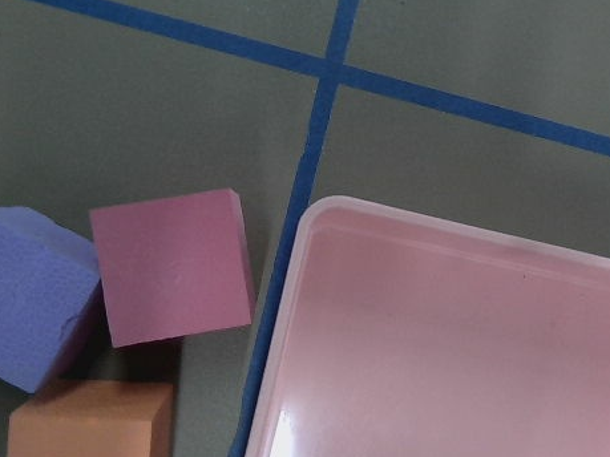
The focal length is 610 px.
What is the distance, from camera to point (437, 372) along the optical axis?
324mm

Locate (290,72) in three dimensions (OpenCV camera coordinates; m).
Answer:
(-0.007, -0.079, 0.318)

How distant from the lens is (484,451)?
1.071ft

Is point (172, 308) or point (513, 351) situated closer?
point (172, 308)

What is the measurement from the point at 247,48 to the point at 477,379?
0.212 metres

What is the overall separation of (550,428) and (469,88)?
0.626 feet

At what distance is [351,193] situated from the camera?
0.321 meters

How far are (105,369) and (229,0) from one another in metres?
0.197

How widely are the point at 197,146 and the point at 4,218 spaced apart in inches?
3.80

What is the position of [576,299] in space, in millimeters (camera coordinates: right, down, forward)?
(148, 39, 328)

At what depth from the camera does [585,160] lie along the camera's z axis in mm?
327

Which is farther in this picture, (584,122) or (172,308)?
(584,122)

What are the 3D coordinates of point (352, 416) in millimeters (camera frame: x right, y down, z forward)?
(26, 100, 322)

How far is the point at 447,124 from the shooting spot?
1.058ft

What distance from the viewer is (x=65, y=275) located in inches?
10.07

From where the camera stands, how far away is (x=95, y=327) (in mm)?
309

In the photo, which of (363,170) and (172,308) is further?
(363,170)

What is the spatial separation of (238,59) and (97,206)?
10.3 cm

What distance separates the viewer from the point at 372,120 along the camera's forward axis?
12.61 inches

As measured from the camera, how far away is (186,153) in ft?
1.035

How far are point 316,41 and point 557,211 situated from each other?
0.156m
